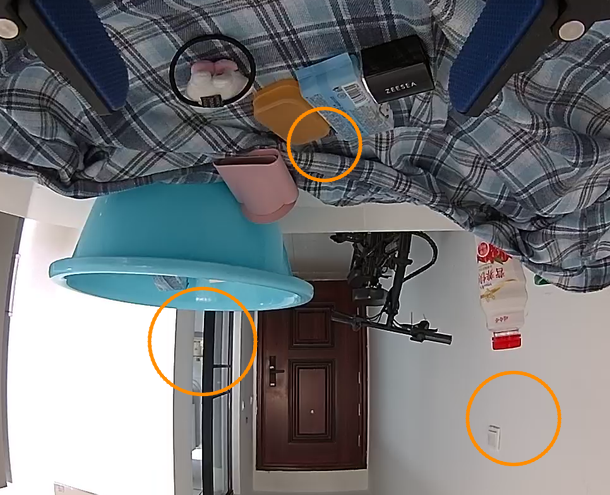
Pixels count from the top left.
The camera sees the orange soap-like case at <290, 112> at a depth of 27 centimetres.
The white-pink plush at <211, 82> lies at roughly 22 centimetres from the camera.
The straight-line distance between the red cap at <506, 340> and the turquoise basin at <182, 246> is 40 centimetres.
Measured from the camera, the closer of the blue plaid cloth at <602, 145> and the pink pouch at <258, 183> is the blue plaid cloth.
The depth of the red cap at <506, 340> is 44 centimetres.
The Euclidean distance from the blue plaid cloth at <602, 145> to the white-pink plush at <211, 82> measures 29 centimetres.
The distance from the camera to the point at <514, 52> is 7 centimetres.
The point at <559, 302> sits 92 centimetres from the camera.
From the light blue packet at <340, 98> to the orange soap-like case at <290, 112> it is 4 centimetres.
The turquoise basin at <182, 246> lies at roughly 32 centimetres from the camera.
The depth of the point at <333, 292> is 437 centimetres.
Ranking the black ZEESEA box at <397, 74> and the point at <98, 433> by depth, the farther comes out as the point at <98, 433>.
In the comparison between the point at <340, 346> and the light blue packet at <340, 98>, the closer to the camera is the light blue packet at <340, 98>.
